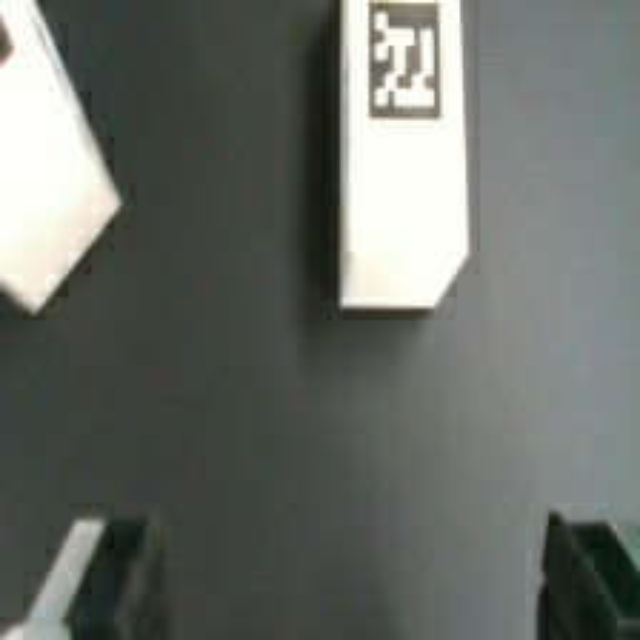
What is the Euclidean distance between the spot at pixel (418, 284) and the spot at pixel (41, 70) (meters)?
That's roughly 0.105 m.
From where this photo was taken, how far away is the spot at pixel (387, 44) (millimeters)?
121 mm from the camera.
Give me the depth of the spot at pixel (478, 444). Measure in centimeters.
Depth: 13.7 cm.
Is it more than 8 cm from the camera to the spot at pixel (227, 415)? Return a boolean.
true
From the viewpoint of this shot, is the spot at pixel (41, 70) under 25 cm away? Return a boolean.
true
